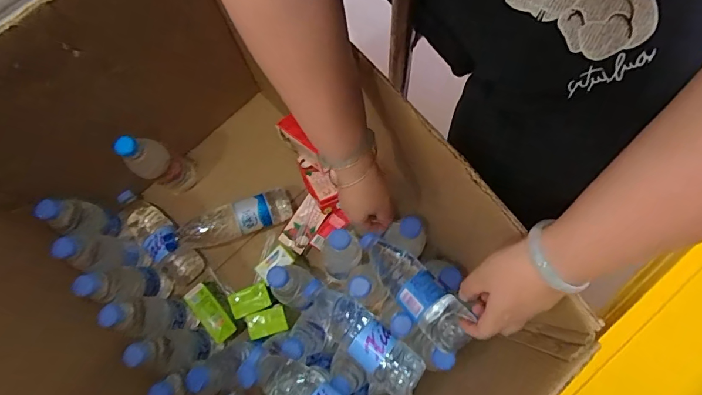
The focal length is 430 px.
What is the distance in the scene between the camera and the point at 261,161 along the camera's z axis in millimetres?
943

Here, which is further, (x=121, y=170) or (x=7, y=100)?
(x=121, y=170)

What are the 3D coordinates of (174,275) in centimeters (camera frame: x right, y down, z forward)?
(-33.0, 14.6, 80.8)

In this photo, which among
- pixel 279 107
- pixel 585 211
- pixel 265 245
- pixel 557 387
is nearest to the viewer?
pixel 585 211

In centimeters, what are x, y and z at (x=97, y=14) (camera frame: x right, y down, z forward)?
(-31.4, -22.6, 53.5)

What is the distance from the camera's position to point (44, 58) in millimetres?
504

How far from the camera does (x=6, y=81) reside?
0.483 m

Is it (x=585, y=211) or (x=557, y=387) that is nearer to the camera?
(x=585, y=211)

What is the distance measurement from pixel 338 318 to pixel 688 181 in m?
0.485

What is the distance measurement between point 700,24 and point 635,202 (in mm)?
160

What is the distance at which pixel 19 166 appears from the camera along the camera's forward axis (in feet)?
1.918

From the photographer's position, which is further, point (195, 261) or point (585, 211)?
point (195, 261)

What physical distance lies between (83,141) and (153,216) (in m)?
0.212

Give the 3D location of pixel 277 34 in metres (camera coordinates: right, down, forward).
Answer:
(-0.058, -0.130, 0.345)

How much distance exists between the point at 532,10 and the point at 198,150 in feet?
2.434

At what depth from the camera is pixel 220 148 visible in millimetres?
911

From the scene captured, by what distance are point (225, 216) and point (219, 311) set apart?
0.173m

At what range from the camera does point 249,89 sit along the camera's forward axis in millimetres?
897

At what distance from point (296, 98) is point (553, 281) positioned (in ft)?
0.859

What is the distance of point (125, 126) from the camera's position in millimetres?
729

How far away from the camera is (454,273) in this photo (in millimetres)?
621

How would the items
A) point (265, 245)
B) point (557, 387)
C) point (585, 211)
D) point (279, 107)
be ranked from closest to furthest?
point (585, 211), point (557, 387), point (265, 245), point (279, 107)

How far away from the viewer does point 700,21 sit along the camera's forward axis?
31.4 centimetres
